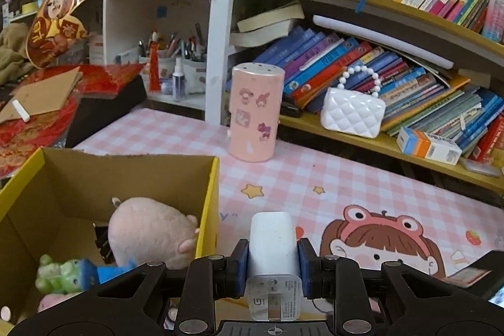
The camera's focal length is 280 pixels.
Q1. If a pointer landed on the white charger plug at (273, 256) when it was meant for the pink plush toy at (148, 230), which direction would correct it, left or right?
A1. Left.

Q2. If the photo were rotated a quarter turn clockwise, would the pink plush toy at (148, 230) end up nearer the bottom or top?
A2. Top.

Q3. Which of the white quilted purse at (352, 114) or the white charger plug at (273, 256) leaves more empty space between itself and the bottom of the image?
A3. The white quilted purse.

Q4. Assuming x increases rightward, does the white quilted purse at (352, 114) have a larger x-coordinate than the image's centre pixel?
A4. Yes.

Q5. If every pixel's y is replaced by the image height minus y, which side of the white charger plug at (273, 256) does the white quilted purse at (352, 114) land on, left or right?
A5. Right.

